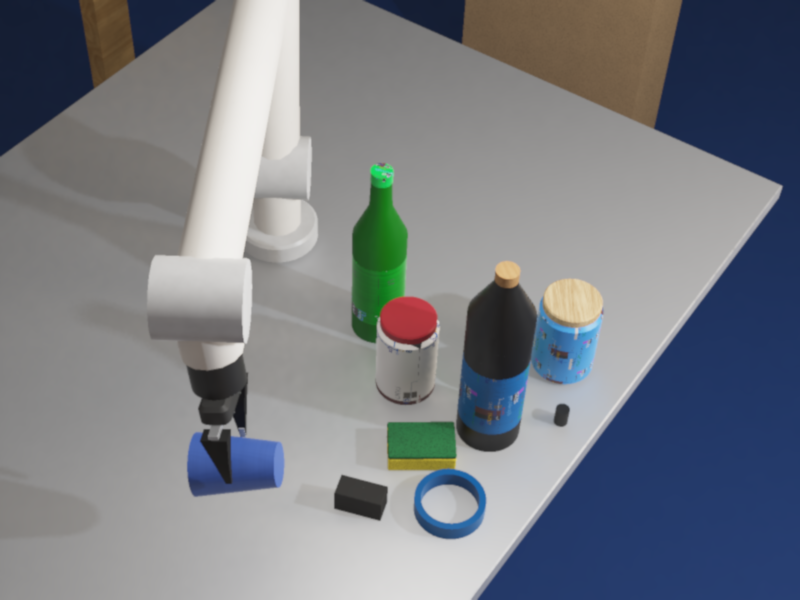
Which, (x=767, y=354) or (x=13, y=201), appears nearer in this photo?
(x=13, y=201)

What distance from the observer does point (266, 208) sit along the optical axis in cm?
203.2

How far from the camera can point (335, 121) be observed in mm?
2309

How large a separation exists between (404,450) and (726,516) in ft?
3.920

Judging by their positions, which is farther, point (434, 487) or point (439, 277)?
point (439, 277)

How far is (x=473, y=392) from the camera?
69.94 inches

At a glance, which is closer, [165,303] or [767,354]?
[165,303]

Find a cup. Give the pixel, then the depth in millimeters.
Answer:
(246, 464), 1603 millimeters

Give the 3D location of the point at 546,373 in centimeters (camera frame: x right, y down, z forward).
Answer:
(20.6, 10.3, 192.7)

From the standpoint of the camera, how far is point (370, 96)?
235.7cm

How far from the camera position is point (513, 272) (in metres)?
1.653

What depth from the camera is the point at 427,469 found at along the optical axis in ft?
5.994

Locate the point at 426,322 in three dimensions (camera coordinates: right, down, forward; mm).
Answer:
(35, 30, 1818)

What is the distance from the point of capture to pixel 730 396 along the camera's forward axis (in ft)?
9.819

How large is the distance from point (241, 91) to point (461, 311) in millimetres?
551

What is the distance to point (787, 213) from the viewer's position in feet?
11.129

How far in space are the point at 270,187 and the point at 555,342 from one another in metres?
0.470

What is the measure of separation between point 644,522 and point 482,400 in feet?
3.634
